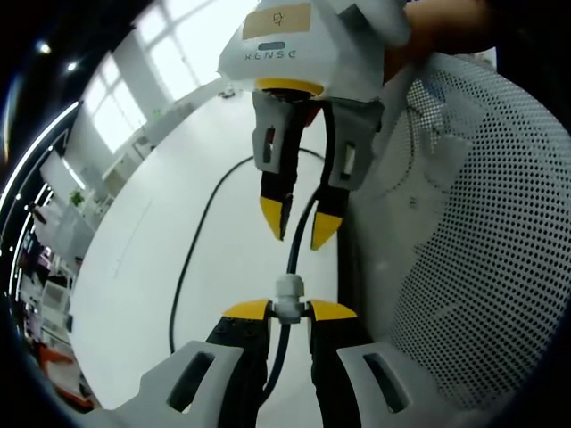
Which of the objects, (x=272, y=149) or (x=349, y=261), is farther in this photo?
(x=349, y=261)

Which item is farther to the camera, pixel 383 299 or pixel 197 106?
pixel 197 106

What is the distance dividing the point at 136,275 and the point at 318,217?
0.43m

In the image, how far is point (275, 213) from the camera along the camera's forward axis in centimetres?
15.2

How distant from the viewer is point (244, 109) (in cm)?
80.6

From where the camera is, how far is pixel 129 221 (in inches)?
19.13

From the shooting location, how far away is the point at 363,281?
20.3 centimetres

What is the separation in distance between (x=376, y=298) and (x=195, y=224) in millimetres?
345

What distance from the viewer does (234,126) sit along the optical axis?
2.183 feet

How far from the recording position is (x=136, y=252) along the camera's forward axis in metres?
0.36

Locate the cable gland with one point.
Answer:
(287, 299)

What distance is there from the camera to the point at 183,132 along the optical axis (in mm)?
967

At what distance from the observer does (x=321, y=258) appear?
23.7cm

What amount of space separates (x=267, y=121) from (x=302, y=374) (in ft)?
0.79

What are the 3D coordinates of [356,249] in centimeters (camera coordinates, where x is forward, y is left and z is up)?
(23.2, -8.8, -4.3)

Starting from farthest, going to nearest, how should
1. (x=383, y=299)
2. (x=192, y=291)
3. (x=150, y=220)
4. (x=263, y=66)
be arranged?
(x=150, y=220) > (x=192, y=291) > (x=383, y=299) > (x=263, y=66)

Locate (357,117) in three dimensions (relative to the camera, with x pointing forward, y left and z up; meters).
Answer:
(0.092, -0.039, 0.056)

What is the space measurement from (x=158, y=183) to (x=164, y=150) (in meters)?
0.44
